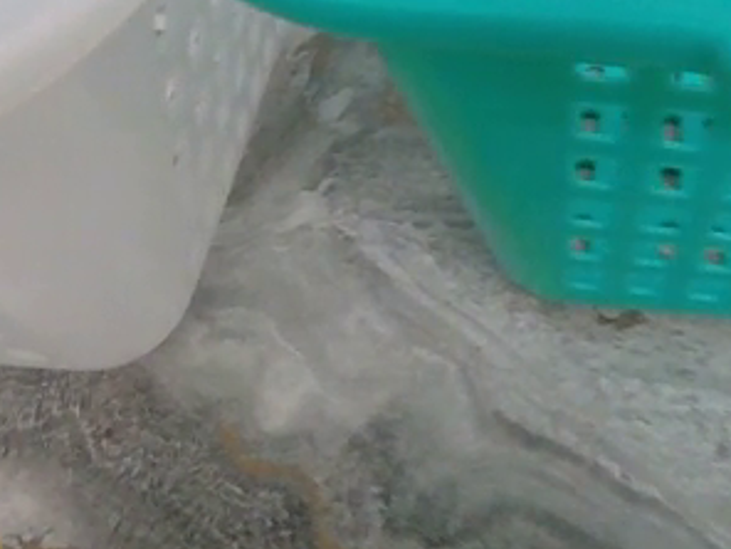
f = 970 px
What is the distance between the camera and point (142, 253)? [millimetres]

164 millimetres

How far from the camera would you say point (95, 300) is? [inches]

6.7 inches

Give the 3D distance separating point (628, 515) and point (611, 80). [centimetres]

8.8 centimetres

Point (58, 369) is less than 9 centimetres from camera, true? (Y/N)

N

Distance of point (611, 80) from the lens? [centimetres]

10.4 centimetres

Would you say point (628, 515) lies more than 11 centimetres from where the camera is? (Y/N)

Y

